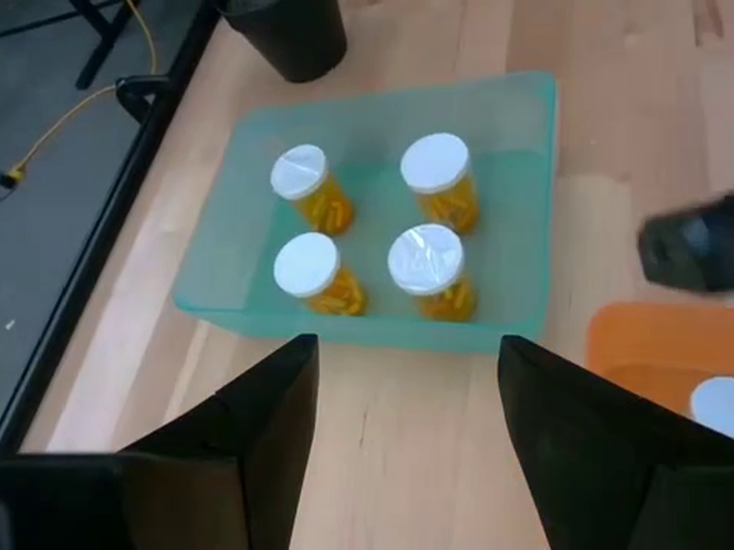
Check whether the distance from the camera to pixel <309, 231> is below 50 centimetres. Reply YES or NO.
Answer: YES
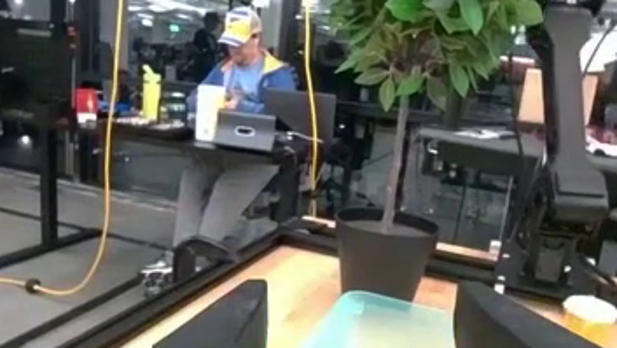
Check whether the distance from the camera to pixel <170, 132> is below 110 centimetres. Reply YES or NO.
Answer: NO
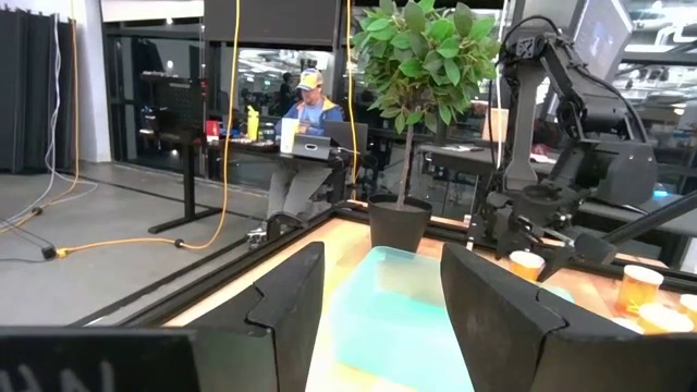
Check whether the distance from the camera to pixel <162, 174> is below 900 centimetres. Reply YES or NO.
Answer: YES
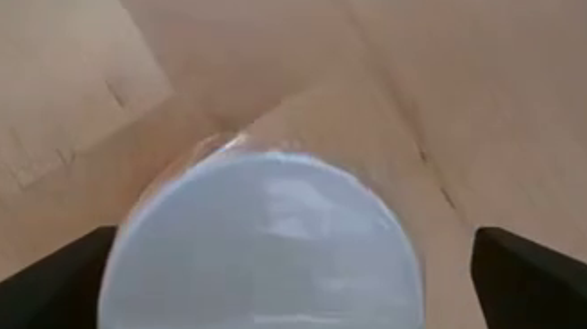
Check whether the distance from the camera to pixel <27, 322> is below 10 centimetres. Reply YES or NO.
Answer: YES
